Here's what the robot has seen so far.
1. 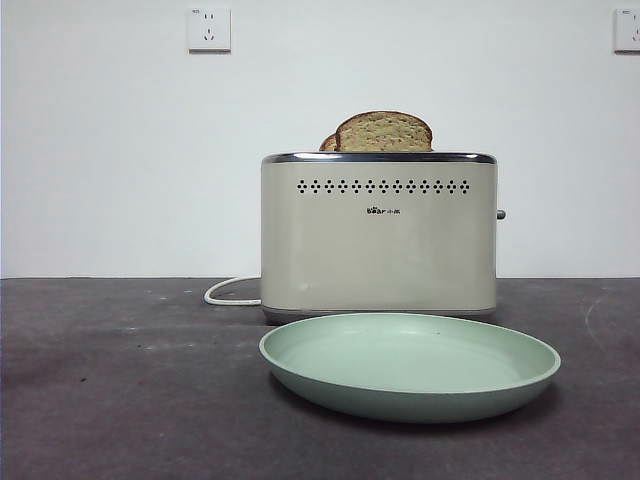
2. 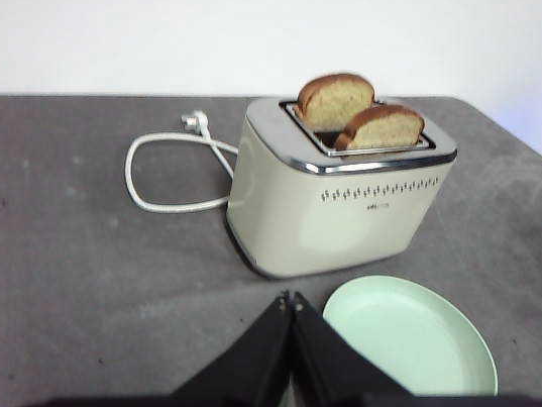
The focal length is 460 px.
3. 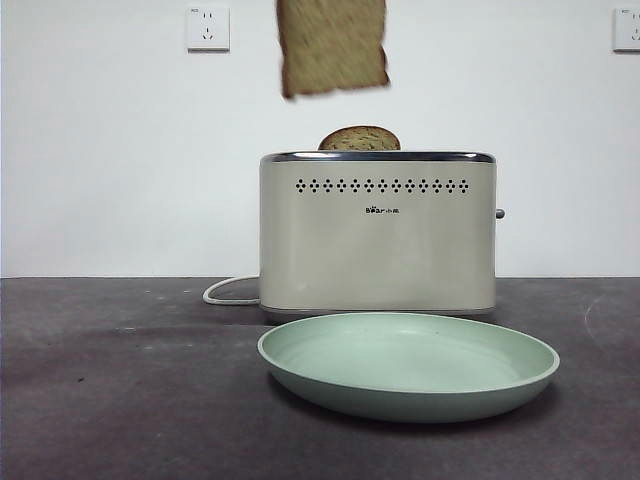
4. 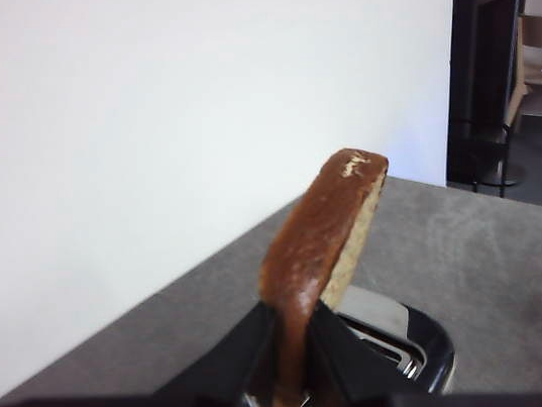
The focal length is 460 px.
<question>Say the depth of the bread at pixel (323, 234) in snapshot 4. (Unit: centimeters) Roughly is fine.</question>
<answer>12</answer>
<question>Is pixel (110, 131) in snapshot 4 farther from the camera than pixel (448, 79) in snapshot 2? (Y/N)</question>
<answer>N</answer>
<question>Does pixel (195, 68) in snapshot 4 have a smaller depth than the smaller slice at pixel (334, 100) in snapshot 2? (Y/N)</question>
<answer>N</answer>
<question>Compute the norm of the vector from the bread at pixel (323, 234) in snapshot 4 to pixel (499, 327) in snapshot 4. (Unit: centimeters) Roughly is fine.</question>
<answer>56</answer>
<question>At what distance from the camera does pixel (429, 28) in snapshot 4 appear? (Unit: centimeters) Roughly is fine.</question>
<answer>126</answer>
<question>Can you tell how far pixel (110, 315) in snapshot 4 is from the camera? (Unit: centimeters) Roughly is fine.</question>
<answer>70</answer>
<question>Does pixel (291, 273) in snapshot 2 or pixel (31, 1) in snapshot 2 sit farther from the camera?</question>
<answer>pixel (31, 1) in snapshot 2</answer>
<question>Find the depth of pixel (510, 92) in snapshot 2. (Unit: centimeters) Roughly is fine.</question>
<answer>131</answer>
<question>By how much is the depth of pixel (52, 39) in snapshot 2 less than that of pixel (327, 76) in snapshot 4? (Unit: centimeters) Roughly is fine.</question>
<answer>22</answer>
